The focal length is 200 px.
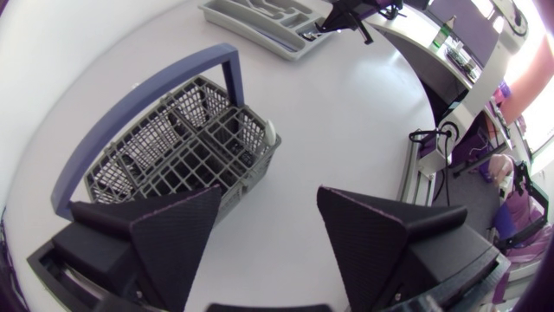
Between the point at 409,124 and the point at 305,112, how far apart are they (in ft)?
1.003

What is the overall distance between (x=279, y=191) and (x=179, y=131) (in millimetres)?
183

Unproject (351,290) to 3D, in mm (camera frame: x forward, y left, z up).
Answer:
(62, -37, -66)

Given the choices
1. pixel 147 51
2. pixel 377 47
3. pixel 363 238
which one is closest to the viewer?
pixel 363 238

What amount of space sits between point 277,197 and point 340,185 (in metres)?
0.118

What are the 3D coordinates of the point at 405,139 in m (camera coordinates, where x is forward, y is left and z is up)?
(0.402, -0.338, 0.003)

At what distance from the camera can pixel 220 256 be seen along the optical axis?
25.5 cm

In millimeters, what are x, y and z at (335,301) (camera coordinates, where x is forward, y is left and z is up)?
(235, -112, -268)

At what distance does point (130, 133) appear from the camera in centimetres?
19.7

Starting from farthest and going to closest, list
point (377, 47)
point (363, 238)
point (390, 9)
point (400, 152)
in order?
point (390, 9) > point (377, 47) > point (400, 152) > point (363, 238)

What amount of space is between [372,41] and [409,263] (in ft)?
1.413

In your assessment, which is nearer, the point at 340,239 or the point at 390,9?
the point at 340,239

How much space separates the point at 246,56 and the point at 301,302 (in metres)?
0.522

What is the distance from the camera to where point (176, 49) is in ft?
1.438

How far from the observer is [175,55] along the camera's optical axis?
0.427 metres

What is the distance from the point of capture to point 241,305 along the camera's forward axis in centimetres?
22.1

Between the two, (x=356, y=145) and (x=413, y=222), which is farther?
(x=356, y=145)

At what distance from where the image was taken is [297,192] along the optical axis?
31.7 cm

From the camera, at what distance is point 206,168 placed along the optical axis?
196mm

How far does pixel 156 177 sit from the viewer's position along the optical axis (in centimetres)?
18.1

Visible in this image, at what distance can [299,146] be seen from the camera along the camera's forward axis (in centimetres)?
35.6

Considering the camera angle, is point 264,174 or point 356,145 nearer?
point 264,174

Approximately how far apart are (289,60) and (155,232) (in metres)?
0.458
